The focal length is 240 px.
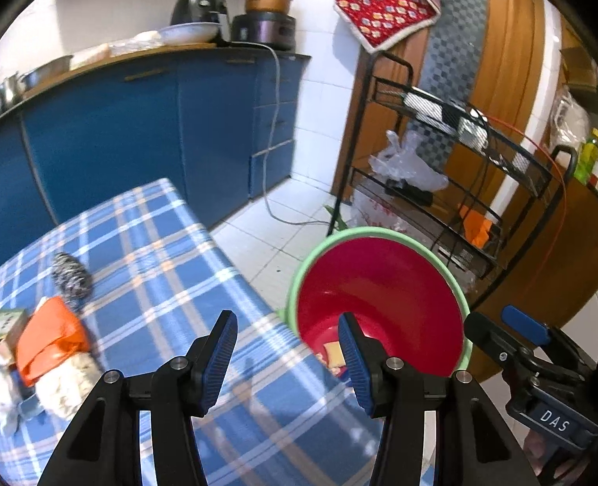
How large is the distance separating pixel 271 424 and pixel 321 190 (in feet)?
4.547

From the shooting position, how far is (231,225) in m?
1.121

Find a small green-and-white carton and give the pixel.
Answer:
[4,323]

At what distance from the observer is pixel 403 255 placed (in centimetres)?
34.0

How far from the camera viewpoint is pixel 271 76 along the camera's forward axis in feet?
2.893

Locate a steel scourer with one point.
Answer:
(70, 278)

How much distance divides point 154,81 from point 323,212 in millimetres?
1019

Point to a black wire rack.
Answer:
(463,182)

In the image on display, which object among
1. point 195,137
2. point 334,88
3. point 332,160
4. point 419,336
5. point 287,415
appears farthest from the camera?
point 332,160

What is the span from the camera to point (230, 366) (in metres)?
0.169

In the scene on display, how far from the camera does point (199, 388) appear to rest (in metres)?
0.063

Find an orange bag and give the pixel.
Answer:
[49, 338]

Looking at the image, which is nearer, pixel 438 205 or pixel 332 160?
pixel 438 205

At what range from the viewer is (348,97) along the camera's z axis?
105.1 cm

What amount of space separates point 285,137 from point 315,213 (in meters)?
0.455

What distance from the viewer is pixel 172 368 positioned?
2.63 inches

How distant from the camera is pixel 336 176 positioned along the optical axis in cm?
133.2

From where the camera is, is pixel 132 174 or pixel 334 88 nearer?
pixel 132 174

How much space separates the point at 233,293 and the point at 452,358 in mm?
276

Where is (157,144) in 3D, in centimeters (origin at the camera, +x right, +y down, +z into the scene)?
(-42.3, -30.5, 59.8)

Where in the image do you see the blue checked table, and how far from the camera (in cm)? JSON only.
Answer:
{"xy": [158, 268], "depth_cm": 22.8}

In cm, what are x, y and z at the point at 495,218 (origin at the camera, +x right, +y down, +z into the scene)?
(52.4, -7.2, 48.2)
